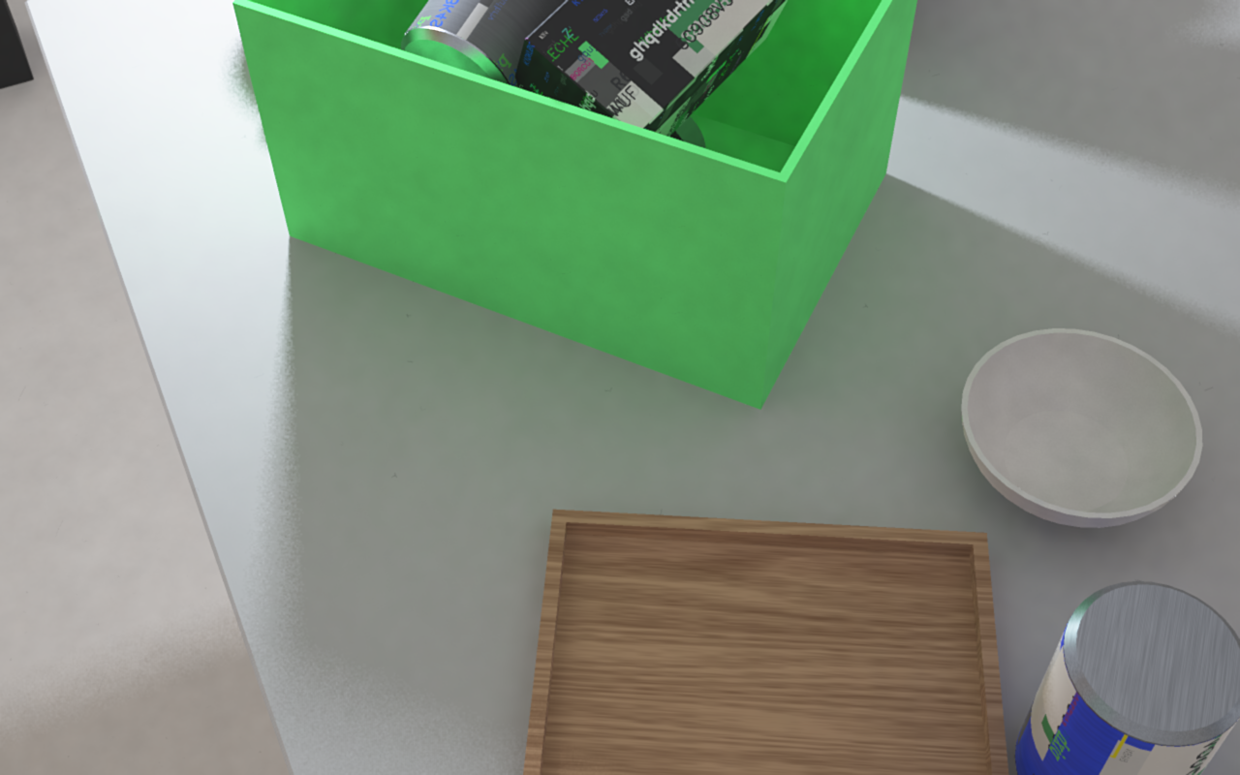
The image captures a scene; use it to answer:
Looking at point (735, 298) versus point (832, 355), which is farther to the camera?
point (832, 355)

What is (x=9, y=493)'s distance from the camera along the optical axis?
5.845 feet

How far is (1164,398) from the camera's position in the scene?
31.98 inches

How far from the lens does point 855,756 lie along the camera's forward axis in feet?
2.357

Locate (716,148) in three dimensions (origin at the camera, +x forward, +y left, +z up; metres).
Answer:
(0.965, -0.059, 0.147)

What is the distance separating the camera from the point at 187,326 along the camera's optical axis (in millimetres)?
882

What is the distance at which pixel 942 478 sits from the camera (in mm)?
817

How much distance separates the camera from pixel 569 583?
2.543ft

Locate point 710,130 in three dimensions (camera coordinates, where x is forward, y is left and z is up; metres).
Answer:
(0.975, -0.056, 0.160)

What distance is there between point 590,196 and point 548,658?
226 mm

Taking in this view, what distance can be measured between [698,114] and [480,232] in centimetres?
20.9

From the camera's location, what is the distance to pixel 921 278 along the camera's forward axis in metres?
0.903

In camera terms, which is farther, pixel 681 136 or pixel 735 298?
pixel 681 136

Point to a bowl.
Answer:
(1080, 427)

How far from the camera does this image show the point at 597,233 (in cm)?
79.7

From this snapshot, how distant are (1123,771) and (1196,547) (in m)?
0.193

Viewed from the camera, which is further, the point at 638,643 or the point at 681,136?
the point at 681,136

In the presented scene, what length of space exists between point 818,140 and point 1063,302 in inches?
8.92
